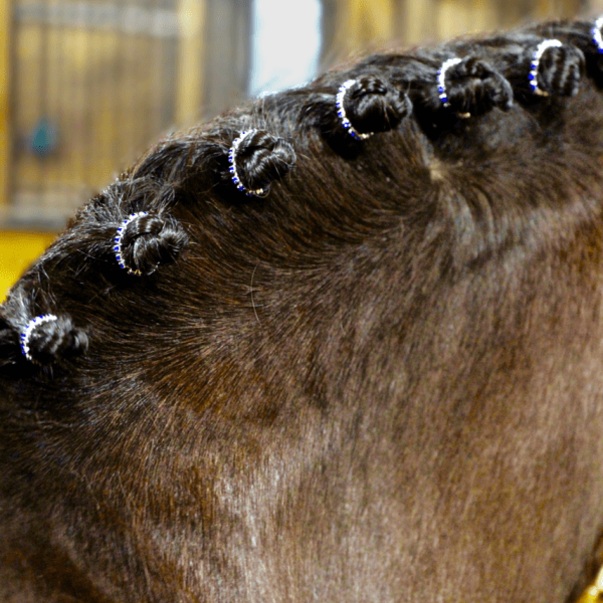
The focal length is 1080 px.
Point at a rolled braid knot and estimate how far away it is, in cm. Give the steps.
Location: (472, 86)
Edge pixels: (438, 77), (512, 98)
Apparent size = √((512 − 438)² + (98 − 77)²) = 77 px
Physical size ≈ 4.8 cm
Depth = focal length × physical size ÷ apparent size = 1080 × 4.8 ÷ 77 = 67.3 cm
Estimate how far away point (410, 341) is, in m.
0.669
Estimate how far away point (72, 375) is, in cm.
63.1
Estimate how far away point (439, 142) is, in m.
0.683
